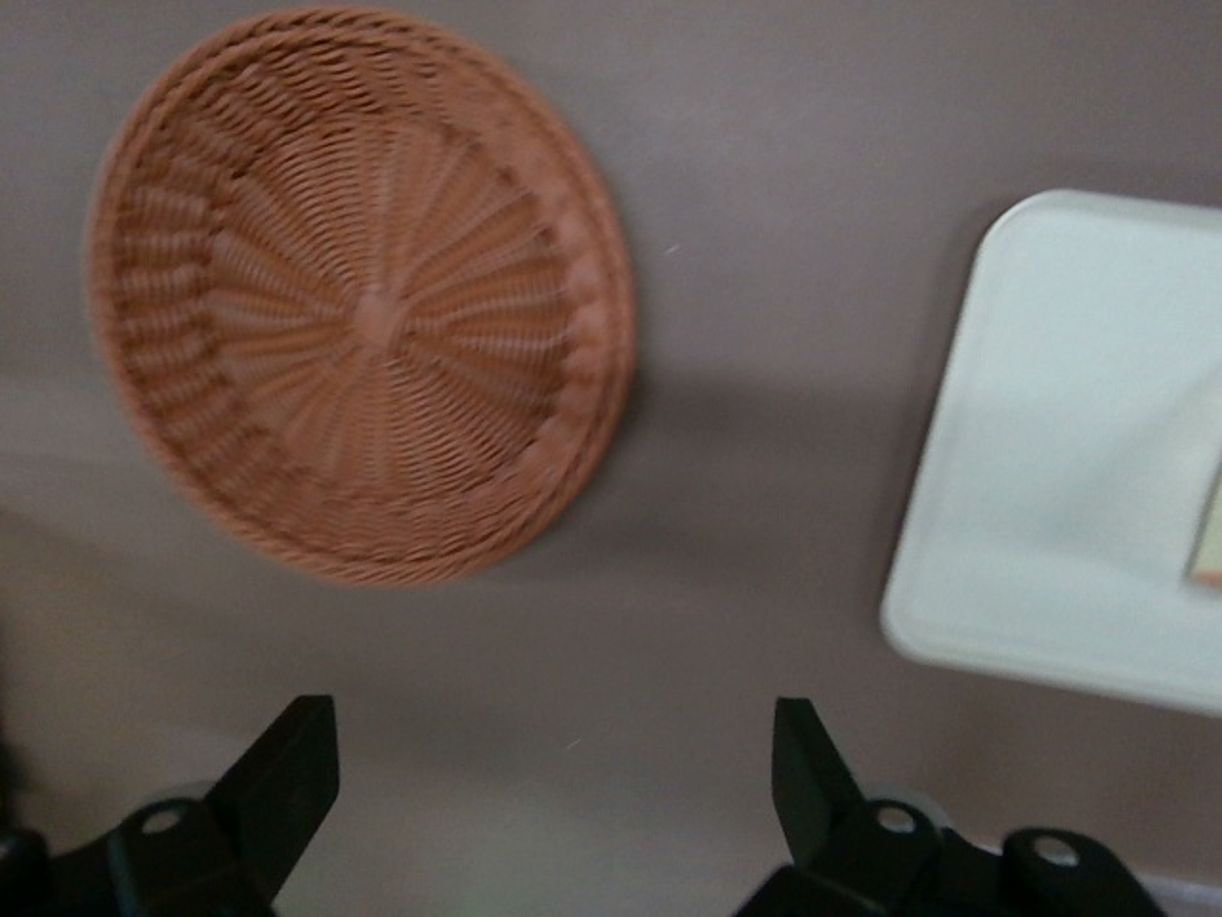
Is the breadth of the empty basket smaller than 17 cm? -> no
Distance between the empty basket @ column 365, row 287 and the tray @ column 1072, row 438 please
(Unit: centimeters) Digits only. -> 40.2
